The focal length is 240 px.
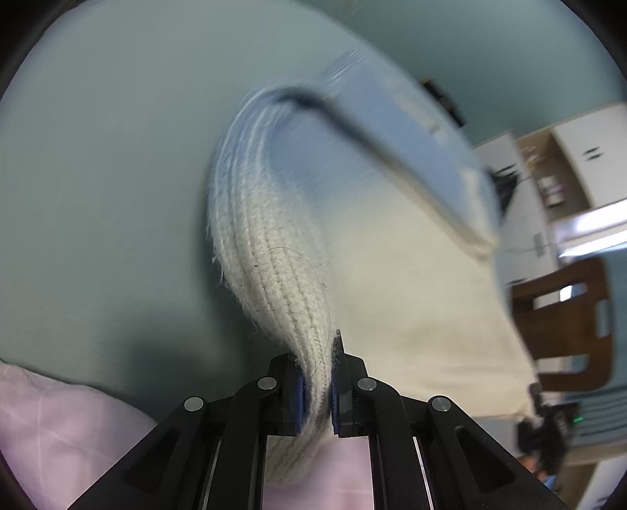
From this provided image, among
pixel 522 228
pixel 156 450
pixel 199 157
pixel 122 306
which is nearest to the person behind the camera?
pixel 156 450

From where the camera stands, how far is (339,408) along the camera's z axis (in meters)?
0.064

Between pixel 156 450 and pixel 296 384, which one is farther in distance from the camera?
pixel 296 384

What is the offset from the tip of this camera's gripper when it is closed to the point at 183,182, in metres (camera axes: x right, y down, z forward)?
(-0.103, -0.104, 0.027)

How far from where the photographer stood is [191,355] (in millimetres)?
141

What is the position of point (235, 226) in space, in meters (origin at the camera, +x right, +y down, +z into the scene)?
(-0.034, -0.019, 0.095)

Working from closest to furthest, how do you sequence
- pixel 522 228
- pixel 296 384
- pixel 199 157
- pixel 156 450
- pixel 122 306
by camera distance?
1. pixel 156 450
2. pixel 296 384
3. pixel 122 306
4. pixel 199 157
5. pixel 522 228

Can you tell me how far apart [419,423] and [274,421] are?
4.3cm

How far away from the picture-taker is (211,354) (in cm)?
14.9

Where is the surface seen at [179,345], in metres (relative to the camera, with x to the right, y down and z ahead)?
(-0.092, 0.049, 0.138)

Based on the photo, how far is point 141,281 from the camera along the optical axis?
131 mm

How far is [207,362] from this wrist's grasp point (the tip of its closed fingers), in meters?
0.082

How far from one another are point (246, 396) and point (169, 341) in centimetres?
10.4

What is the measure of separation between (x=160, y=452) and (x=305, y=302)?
73 mm

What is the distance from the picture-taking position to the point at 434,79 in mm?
1084

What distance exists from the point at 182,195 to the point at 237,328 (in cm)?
10.8

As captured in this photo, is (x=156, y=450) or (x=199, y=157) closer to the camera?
(x=156, y=450)

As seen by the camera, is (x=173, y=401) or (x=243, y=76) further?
(x=243, y=76)

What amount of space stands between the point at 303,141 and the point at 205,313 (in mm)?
156

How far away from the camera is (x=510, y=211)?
118.7 cm

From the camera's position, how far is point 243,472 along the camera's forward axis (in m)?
0.039

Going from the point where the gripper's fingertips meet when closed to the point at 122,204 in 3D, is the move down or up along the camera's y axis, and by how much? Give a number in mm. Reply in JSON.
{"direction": "up", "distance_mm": 83}

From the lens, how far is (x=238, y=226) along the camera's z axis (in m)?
0.095

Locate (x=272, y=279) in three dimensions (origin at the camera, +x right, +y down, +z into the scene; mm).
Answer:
(-16, 3, 88)

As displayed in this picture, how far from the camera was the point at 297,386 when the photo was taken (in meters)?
0.074

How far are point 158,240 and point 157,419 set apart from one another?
12.6cm

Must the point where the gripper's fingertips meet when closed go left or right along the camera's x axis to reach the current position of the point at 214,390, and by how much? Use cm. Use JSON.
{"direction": "left", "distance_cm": 7.2}
